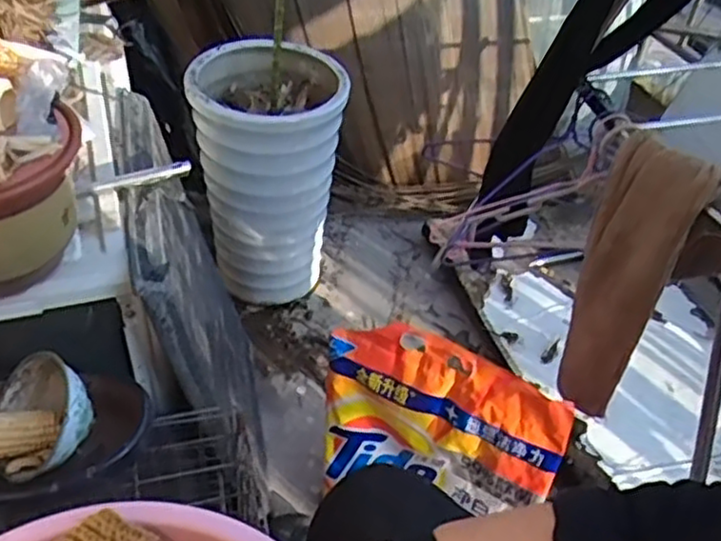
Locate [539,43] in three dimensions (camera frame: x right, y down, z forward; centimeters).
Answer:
(44.6, -56.6, 176.4)

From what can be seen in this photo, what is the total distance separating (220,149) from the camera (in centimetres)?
120.3

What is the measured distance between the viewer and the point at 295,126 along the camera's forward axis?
3.784 ft

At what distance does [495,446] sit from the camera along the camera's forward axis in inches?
35.19

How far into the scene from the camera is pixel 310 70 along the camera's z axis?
4.268ft

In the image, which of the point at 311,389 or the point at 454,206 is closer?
the point at 311,389

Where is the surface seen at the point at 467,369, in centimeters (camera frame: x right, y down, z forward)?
(13.2, 12.2, 87.8)

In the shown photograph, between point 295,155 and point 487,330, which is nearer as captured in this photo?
point 295,155

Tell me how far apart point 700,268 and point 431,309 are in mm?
690

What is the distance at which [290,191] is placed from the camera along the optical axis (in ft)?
4.206

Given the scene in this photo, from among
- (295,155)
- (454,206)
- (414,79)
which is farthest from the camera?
(454,206)

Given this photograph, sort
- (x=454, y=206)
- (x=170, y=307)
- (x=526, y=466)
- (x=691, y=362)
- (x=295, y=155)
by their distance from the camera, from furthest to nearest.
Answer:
(x=454, y=206), (x=691, y=362), (x=295, y=155), (x=526, y=466), (x=170, y=307)

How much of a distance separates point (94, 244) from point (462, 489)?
0.577 meters

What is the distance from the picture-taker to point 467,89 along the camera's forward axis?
152.9cm

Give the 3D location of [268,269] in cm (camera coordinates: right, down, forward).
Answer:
(-18.1, -0.3, 139.1)

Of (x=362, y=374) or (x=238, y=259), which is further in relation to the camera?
(x=238, y=259)

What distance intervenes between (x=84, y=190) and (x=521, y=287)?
0.941 meters

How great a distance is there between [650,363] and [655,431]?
0.475 ft

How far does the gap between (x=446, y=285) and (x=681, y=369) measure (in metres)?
0.487

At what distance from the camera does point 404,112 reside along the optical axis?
1.558m

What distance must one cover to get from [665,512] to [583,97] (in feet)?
2.270

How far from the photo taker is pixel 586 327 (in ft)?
3.159

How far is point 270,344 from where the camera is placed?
1390mm
